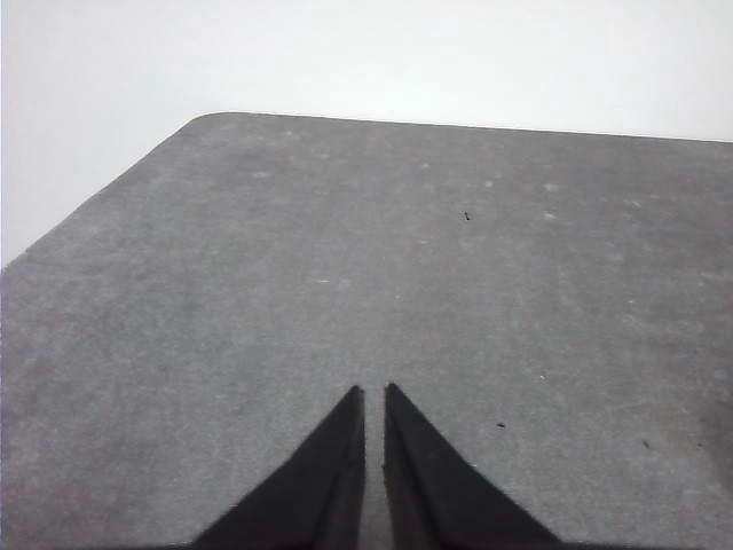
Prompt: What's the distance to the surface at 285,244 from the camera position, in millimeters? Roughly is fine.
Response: 425 mm

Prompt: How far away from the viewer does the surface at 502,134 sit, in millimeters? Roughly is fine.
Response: 687 mm

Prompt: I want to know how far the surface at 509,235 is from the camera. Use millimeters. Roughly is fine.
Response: 453 mm

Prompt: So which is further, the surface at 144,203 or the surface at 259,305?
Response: The surface at 144,203

